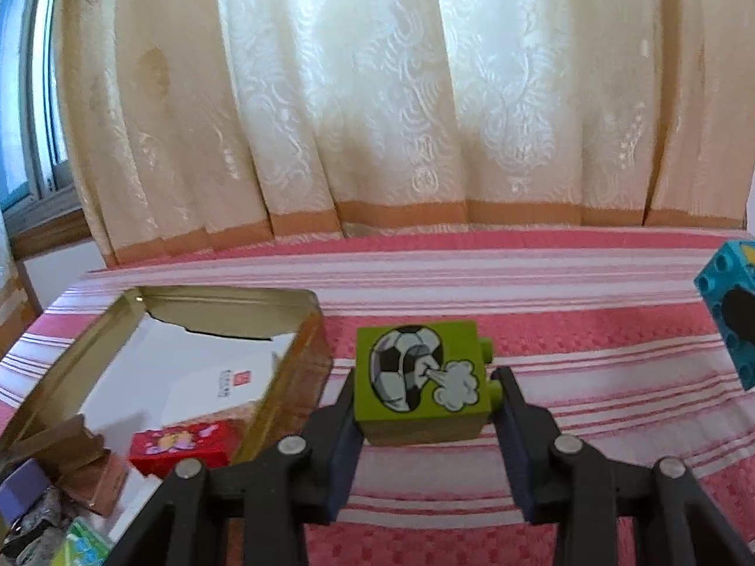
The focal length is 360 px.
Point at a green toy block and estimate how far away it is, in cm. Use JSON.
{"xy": [421, 384], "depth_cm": 9.8}
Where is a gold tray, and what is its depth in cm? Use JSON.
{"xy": [220, 310], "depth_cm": 24.3}
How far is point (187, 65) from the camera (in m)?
0.282
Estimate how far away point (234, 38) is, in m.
0.269
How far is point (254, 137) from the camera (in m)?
0.346
